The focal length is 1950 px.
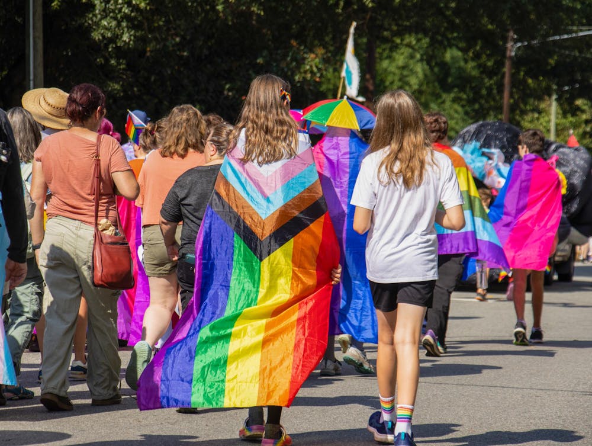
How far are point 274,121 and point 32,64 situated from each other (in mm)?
21444

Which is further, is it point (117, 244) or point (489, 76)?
point (489, 76)

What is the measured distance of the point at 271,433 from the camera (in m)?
9.64

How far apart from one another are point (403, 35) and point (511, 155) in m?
17.5

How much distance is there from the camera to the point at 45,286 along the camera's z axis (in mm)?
11758

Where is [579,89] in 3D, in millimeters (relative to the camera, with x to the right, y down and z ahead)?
(7907, -3727, 54312)

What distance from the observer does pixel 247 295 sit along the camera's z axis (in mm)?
9656

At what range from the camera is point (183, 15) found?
1559 inches

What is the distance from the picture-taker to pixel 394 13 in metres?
45.0

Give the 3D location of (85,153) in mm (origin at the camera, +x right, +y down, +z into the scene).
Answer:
(-1225, -403, 11352)

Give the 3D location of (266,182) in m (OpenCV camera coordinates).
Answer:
(-0.15, -0.20, 9.77)

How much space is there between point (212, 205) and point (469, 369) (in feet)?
19.6

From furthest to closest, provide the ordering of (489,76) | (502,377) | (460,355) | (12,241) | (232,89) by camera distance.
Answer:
(489,76) → (232,89) → (460,355) → (502,377) → (12,241)

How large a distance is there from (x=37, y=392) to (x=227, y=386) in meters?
3.72

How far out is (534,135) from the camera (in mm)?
18531

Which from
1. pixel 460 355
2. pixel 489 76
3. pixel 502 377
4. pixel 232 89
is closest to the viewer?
pixel 502 377

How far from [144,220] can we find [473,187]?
5.01 meters

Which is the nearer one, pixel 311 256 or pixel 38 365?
pixel 311 256

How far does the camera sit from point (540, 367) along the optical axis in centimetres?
1571

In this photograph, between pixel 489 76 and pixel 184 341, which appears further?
pixel 489 76

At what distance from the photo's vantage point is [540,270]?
18844mm

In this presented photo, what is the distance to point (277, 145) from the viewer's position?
9.81 m

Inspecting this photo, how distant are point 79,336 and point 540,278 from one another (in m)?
6.46
